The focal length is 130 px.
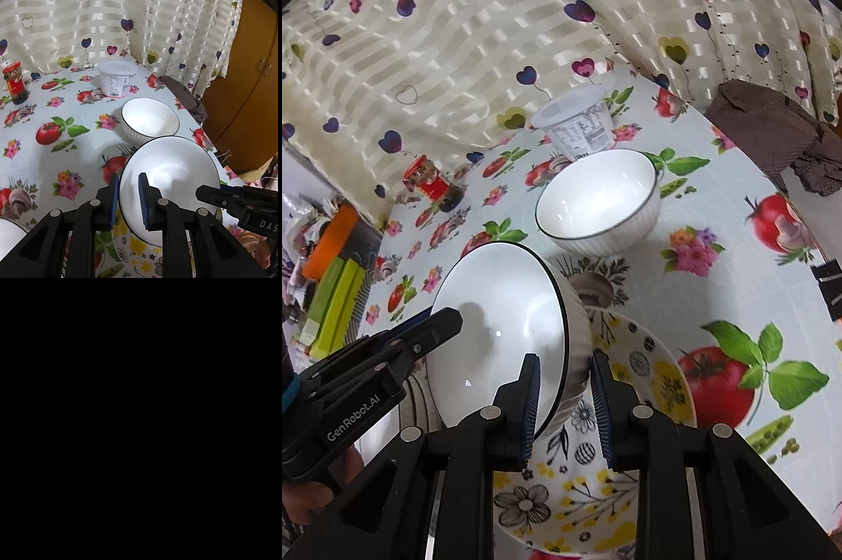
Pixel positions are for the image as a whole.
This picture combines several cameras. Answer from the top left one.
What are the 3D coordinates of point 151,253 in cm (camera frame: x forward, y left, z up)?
(14.2, -2.4, -17.2)

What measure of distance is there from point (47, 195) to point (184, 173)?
0.727ft

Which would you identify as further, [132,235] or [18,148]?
[18,148]

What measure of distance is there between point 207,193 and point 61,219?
0.14 metres

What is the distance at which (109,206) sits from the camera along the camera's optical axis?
0.07m

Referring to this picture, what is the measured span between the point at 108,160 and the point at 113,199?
164 mm

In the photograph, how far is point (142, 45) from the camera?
458 mm

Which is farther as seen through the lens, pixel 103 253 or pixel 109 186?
pixel 103 253

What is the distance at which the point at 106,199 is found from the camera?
0.08 metres

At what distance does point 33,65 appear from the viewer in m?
0.33

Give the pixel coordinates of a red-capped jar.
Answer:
[15, 83]

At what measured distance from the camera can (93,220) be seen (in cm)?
6.1

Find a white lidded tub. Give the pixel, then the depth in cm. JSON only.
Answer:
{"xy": [117, 79], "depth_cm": 31.7}

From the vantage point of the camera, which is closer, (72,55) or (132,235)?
(132,235)

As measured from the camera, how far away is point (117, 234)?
0.13 meters

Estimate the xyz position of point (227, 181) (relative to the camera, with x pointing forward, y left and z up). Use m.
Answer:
(0.268, -0.228, -0.103)

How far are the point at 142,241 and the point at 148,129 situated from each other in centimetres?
24.0

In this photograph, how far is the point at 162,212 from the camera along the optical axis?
70 mm

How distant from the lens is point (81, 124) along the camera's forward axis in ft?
0.93
